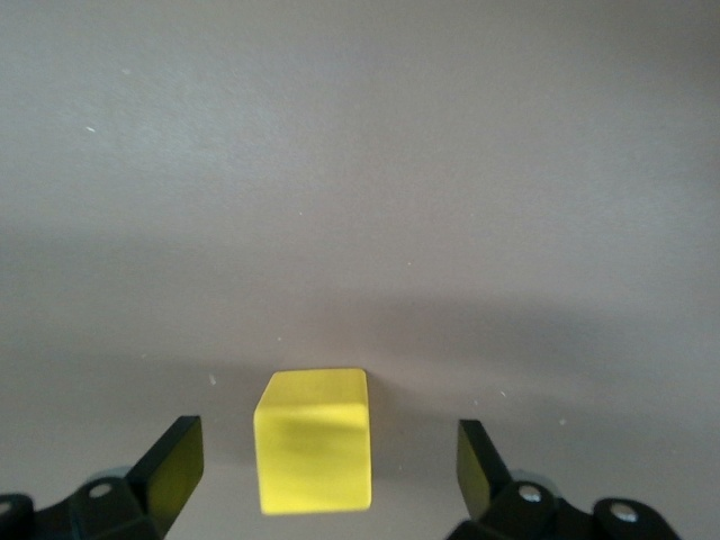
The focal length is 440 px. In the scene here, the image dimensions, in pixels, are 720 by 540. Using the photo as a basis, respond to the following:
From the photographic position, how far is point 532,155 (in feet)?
0.711

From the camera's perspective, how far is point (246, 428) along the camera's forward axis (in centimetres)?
23.9

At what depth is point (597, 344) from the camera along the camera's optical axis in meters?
0.230

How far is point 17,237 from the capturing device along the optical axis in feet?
0.740

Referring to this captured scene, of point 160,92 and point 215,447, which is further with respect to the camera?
point 215,447

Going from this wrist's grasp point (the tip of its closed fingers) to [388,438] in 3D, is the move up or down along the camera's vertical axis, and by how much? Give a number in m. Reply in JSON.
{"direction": "down", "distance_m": 0.032}

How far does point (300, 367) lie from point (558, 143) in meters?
0.175

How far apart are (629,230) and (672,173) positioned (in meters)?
0.034

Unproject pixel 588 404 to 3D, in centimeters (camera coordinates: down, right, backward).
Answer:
(7.2, 12.3, -23.5)

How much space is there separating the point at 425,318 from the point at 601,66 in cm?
15.1

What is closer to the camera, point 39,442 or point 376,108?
point 376,108

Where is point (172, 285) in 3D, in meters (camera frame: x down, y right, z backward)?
(0.007, -0.100, -0.228)

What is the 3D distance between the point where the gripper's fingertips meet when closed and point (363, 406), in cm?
3.1

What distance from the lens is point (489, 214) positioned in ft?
0.725

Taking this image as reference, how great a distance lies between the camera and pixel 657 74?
0.691 ft

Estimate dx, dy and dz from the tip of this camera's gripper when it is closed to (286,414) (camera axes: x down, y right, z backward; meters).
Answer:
(0.002, -0.022, -0.024)

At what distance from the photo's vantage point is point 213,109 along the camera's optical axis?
0.215 metres

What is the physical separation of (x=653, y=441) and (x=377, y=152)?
0.712 feet

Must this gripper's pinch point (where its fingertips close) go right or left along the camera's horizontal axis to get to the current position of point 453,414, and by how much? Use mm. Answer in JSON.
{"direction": "right", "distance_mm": 60}

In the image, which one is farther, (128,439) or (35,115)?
(128,439)

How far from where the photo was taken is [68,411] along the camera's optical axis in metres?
0.239

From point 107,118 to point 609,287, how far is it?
0.888ft

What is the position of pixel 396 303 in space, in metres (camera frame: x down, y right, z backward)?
(0.016, 0.018, -0.228)

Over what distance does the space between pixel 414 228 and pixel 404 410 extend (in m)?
0.098

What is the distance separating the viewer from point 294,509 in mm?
194
